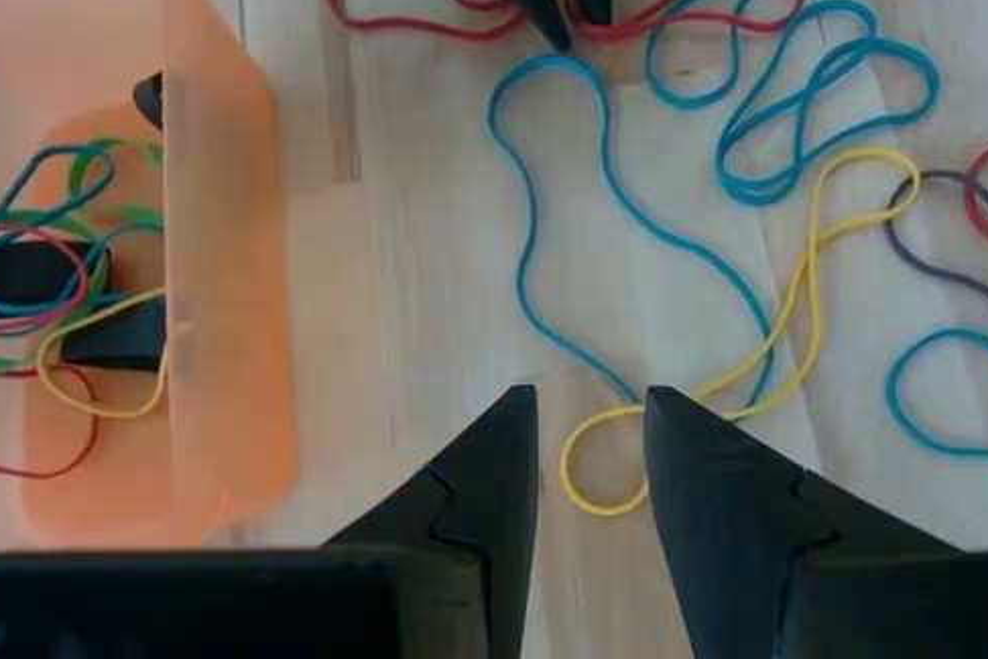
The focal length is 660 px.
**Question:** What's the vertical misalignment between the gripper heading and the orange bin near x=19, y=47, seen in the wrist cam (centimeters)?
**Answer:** 6.0 cm up.

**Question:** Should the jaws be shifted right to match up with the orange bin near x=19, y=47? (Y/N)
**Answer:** N.

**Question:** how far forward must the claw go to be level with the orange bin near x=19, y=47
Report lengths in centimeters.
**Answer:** About 15.1 cm.

